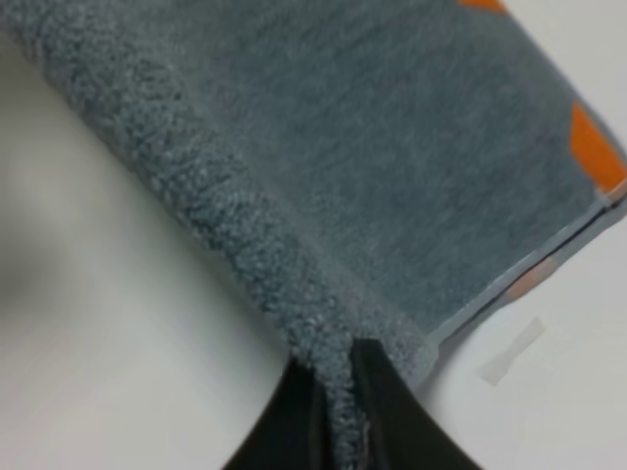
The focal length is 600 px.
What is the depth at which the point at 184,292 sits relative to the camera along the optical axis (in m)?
0.284

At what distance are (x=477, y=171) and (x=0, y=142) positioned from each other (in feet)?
0.758

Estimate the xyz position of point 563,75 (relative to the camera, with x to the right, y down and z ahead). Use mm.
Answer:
(129, -83, 313)

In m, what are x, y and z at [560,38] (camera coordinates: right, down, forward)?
(0.129, -0.104, 0.318)

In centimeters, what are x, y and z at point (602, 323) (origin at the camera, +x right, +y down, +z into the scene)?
(14.2, 4.4, 29.8)

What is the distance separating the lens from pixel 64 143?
0.289 metres

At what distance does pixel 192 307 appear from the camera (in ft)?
0.931

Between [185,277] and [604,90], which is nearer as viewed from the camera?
[185,277]

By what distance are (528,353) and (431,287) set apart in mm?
60

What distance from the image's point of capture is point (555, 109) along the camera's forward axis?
30.9 cm

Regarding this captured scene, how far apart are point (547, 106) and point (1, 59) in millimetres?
270

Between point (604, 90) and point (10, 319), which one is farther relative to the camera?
point (604, 90)

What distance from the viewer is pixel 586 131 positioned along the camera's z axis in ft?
1.011

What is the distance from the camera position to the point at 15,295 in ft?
0.914

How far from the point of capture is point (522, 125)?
305mm

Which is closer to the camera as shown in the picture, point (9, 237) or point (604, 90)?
point (9, 237)

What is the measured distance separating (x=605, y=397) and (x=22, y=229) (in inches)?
11.44

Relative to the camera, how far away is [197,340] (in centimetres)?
28.2

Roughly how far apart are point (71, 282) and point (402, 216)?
0.159 m

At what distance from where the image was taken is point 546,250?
0.296 m

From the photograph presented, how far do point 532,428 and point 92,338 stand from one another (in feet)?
0.695
